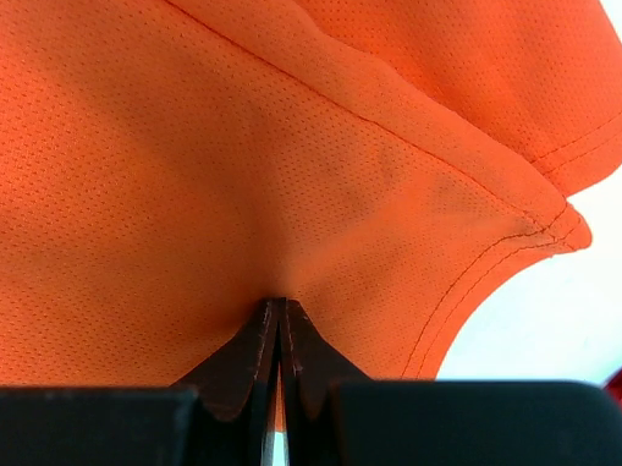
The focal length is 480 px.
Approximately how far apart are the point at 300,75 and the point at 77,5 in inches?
1.77

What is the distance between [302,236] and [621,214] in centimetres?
15.1

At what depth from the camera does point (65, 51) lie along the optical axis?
86 millimetres

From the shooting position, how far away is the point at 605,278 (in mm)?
232

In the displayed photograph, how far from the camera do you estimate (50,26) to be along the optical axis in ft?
0.271

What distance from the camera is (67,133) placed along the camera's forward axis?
93 mm

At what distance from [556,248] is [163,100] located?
0.135 m

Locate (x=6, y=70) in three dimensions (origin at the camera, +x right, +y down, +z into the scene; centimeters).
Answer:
(-5.5, -3.0, 8.4)

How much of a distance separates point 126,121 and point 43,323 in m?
0.054

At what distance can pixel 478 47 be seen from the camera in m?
0.117

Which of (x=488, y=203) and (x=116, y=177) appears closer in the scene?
(x=116, y=177)

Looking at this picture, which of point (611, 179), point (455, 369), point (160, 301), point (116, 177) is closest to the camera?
point (116, 177)

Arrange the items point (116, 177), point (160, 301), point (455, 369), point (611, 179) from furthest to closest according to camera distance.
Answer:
1. point (455, 369)
2. point (611, 179)
3. point (160, 301)
4. point (116, 177)

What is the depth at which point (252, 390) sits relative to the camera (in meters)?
0.077

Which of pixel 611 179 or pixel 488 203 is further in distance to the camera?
pixel 611 179

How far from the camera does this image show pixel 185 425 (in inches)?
1.34

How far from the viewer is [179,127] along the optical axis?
10.2 centimetres

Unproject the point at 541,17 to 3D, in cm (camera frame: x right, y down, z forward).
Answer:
(5.3, -4.9, 11.4)

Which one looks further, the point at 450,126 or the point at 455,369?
the point at 455,369

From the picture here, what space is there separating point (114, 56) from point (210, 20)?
0.065 ft

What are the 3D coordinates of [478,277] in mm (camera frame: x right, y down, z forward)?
(58, 15, 170)

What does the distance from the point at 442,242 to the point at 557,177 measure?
0.037m

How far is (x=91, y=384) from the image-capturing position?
127 millimetres
